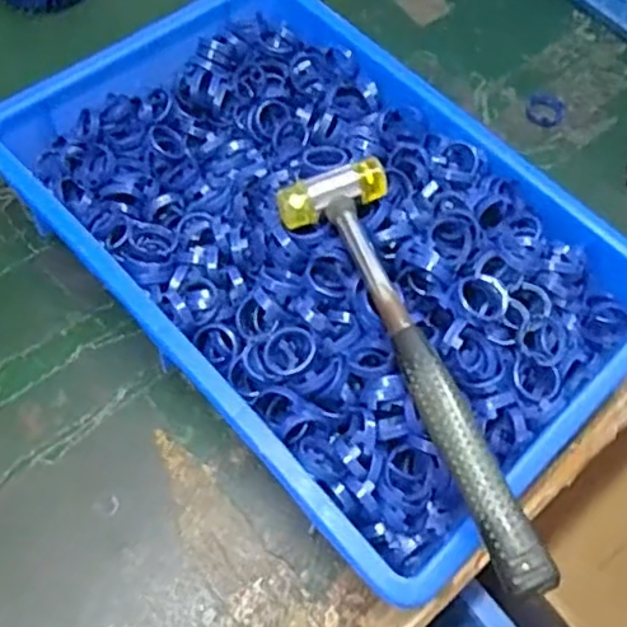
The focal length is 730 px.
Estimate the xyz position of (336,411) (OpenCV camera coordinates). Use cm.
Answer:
(1.2, 5.1, 38.0)

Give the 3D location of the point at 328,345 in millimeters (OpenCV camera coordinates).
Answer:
(8, 16, 378)

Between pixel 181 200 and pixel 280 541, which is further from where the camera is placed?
pixel 181 200

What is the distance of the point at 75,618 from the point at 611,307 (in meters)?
0.346

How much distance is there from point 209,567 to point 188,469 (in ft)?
0.175

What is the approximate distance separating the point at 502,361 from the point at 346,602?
0.495 ft

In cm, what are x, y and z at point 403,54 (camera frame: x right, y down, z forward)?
(7.3, -20.9, 57.8)

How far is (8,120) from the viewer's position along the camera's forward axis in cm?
44.1

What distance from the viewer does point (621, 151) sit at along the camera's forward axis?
539mm

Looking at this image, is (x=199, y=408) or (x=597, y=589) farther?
(x=597, y=589)

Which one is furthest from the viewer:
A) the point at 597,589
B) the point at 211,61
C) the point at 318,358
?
the point at 597,589

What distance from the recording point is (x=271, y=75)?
20.22 inches

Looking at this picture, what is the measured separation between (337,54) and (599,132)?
212 millimetres

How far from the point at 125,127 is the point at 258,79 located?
0.331 feet

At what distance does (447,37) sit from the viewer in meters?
0.586

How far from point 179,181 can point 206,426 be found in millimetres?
160

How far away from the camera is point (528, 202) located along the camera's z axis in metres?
0.449

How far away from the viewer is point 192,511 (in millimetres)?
404

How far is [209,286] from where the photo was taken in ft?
1.334

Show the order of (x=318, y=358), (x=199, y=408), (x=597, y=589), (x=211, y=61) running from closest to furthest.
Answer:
(x=318, y=358), (x=199, y=408), (x=211, y=61), (x=597, y=589)

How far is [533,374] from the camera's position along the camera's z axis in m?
0.401

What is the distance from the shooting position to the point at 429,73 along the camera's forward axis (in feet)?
1.871

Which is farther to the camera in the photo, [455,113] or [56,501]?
[455,113]
